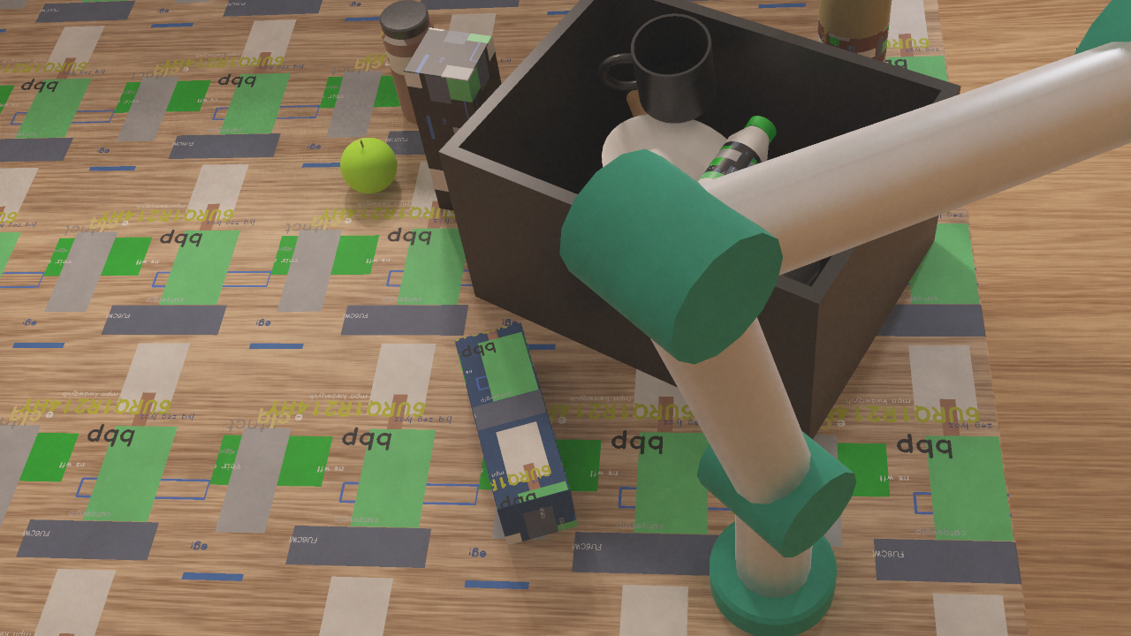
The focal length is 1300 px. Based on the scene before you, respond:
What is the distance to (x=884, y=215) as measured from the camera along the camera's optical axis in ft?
2.433

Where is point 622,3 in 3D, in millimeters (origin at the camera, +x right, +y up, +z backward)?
(61, 336, -1384)

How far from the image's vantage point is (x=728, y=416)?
2.770ft

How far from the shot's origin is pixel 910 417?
1.263 meters

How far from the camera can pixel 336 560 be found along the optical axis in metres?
1.233

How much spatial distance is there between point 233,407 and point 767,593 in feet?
1.941

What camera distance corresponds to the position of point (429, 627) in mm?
1179

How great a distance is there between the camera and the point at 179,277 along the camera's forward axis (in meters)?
1.483

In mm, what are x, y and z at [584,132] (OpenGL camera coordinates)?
(21, 209, -1462)

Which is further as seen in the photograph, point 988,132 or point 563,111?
point 563,111

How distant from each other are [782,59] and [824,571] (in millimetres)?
516

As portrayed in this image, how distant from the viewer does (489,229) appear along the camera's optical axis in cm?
129.9

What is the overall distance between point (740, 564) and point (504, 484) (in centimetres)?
22.7

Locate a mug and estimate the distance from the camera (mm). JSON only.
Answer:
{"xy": [669, 55], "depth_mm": 1358}

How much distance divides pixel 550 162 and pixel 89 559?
2.047ft

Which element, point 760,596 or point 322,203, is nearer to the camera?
point 760,596

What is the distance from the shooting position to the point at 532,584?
119.5 cm

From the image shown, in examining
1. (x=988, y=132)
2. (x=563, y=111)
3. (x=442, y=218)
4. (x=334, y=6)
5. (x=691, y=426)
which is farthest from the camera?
(x=334, y=6)
